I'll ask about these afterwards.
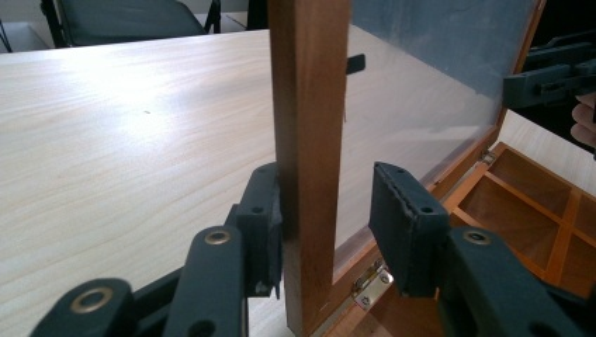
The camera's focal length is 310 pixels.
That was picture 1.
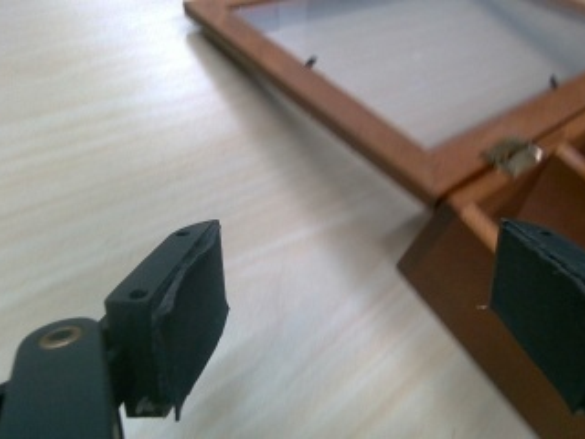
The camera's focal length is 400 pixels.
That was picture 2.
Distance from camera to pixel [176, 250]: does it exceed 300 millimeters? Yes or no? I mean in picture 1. no
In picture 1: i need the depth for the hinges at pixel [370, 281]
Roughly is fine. Around 135 millimeters.
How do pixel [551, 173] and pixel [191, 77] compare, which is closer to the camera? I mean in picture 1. It looks like pixel [551, 173] is nearer.
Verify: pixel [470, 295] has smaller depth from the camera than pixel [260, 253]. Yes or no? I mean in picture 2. yes
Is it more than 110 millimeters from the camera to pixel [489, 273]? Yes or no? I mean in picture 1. no
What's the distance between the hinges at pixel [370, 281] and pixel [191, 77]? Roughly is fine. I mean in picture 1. My estimate is 283 millimeters.
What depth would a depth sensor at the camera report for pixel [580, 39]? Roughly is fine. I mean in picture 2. I'd say 321 millimeters.
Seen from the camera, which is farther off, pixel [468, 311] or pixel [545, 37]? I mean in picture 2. Pixel [545, 37], it's more distant.
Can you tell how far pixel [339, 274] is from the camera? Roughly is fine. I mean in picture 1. It's roughly 116 millimeters from the lens.
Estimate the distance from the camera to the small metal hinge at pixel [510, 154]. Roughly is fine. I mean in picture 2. The depth is 148 millimeters.
